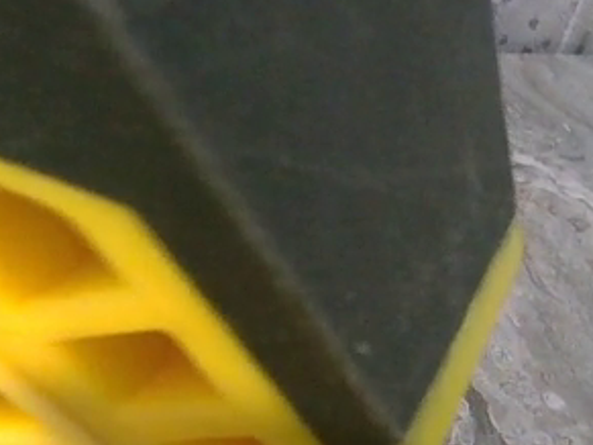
**Question:** Which of these is closer to the viewer: point column 571, row 294 or point column 557, row 99?
**Answer:** Point column 571, row 294

**Question:** What's the z-distance of point column 115, row 68 from the camera (inches)?
**Answer:** About 1.3 inches

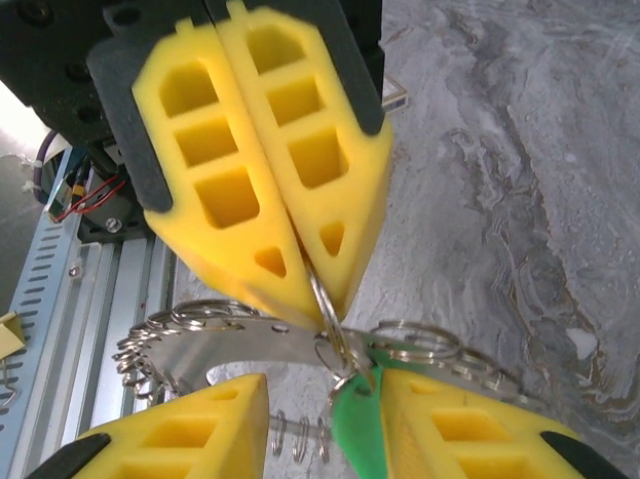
**Question:** Which of these is closer to the viewer: point column 492, row 86 or point column 1, row 321?
**Answer:** Point column 1, row 321

**Question:** What's the z-distance of point column 60, row 90 from the camera (inches)?
**Answer:** About 4.0 inches

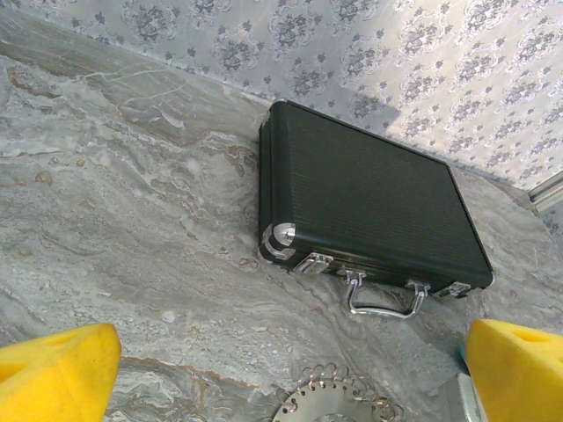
**Question:** Which of these is closer to the viewer: point column 323, row 69 or point column 224, row 293?
**Answer:** Point column 224, row 293

**Question:** What's the z-distance of point column 116, row 244 from the camera (inches)?
**Answer:** About 12.0 inches

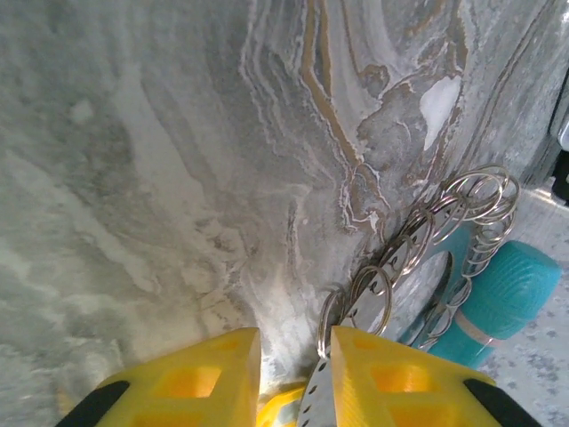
**Question:** Which of these is closer to the viewer: point column 533, row 111 or point column 316, row 160?
**Answer:** Point column 316, row 160

**Question:** What's the z-distance of point column 309, row 306 from the camera (inches)?
**Answer:** About 4.3 inches

